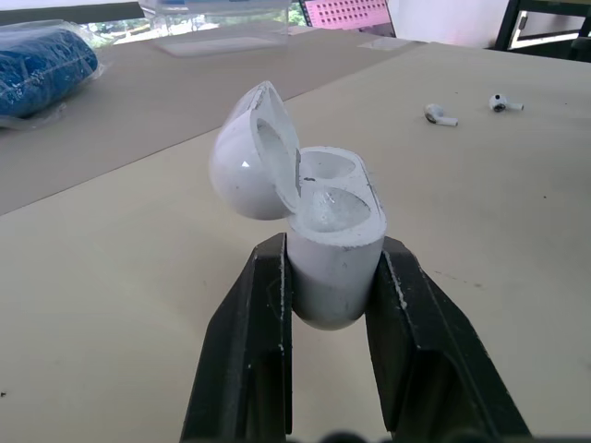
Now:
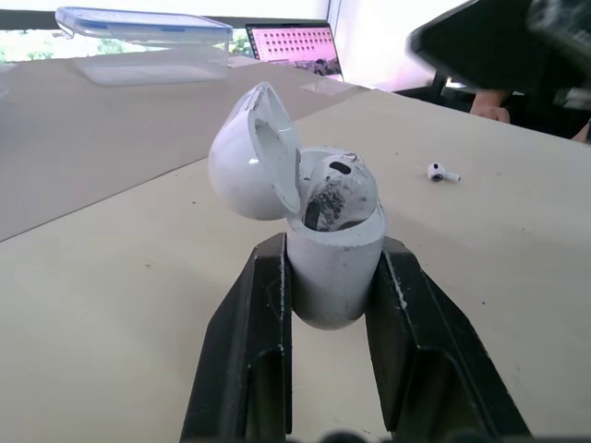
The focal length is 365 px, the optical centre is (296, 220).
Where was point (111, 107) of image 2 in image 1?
[192, 73]
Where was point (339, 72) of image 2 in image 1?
[392, 35]
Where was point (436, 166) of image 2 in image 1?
[498, 97]
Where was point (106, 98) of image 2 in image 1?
[186, 66]
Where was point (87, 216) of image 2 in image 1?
[191, 146]
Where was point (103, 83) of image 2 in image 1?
[182, 55]
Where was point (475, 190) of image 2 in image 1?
[539, 117]
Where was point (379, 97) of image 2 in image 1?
[436, 49]
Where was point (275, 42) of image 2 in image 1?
[328, 12]
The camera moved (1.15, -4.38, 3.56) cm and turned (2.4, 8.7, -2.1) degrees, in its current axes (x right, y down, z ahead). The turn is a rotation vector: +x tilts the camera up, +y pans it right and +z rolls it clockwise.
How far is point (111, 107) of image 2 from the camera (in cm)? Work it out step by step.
In image 1: (192, 73)
Lens distortion: small
With the camera's turn undone = (192, 73) rotated by (-2.4, -8.7, 2.1) degrees = (137, 78)
Parallax in y = 78 − 107 = -29 px
Pixels from centre = 78 − 220 = -142 px
Depth = (focal length × move down − pixels from centre × move ahead) ÷ parallax = (365 × (-4.38) − (-142) × 3.56) ÷ (-29) = (-1598.7 − (-505.52)) ÷ (-29) = -1093.18 ÷ (-29) = 37.7 cm
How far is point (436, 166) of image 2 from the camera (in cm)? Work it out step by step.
In image 1: (498, 97)
Lens distortion: small
With the camera's turn undone = (498, 97) rotated by (-2.4, -8.7, 2.1) degrees = (432, 127)
Parallax in y = 127 − 166 = -39 px
Pixels from centre = 127 − 220 = -93 px
Depth = (focal length × move down − pixels from centre × move ahead) ÷ parallax = (365 × (-4.38) − (-93) × 3.56) ÷ (-39) = (-1598.7 − (-331.08)) ÷ (-39) = -1267.62 ÷ (-39) = 32.5 cm
